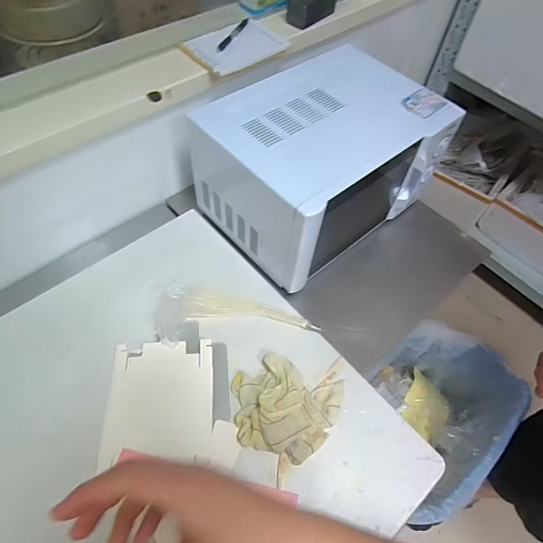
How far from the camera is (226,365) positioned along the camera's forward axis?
0.697 metres

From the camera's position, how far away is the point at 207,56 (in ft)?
2.535

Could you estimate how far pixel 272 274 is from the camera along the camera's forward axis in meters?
0.801

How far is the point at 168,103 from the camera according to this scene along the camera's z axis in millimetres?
741

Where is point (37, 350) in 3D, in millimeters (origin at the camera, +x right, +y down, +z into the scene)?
(-425, 143, 702)

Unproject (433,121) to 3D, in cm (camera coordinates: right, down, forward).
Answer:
(31.2, -28.8, 74.2)

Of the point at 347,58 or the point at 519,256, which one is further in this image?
the point at 519,256

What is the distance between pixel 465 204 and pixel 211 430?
1.532 metres

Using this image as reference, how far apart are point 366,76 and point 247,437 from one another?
0.737 m

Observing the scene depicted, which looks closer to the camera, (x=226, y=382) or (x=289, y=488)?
(x=289, y=488)

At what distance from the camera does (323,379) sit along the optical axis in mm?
696

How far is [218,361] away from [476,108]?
1631 millimetres

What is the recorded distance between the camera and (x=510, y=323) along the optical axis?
1.629 metres

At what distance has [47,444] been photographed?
0.631 metres

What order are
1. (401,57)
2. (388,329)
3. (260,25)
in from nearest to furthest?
(260,25)
(388,329)
(401,57)

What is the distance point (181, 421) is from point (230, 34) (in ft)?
2.522

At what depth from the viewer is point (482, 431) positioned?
1.010 m

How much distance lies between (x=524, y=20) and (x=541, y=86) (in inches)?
7.51

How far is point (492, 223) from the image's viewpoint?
5.434 ft

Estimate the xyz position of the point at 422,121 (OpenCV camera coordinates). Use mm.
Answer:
(291, -288, 741)

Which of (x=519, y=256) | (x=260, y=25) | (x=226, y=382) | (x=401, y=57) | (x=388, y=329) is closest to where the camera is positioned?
(x=226, y=382)

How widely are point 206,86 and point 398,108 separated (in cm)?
38.2

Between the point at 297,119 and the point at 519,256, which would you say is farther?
the point at 519,256
